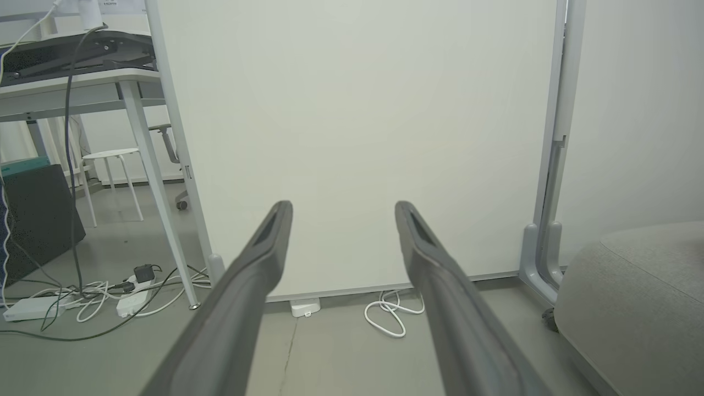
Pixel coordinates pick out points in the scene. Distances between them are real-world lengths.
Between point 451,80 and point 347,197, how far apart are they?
16.05 inches

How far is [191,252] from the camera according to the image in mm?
1351

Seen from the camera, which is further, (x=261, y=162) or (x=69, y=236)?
(x=69, y=236)

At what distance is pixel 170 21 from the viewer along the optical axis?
0.610 meters

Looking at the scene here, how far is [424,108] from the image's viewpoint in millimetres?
699

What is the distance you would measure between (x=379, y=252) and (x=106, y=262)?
1401mm

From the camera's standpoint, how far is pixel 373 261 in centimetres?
82.3

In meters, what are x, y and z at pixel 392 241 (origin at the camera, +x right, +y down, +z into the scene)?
(0.120, 0.158, 0.805)

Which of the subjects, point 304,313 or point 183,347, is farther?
point 304,313

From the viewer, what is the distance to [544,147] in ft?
2.455

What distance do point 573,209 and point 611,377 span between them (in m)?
0.504

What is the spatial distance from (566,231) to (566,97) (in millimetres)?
416

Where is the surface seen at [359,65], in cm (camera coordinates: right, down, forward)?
(1.8, -30.3, 66.1)

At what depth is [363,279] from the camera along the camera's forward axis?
0.839 metres

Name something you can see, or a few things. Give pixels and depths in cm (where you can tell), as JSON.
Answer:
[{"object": "stool", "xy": [109, 154]}, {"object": "table", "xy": [82, 82], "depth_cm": 70.3}]

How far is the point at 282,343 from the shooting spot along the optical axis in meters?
0.759

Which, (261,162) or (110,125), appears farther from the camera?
(110,125)

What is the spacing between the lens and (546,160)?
0.760m
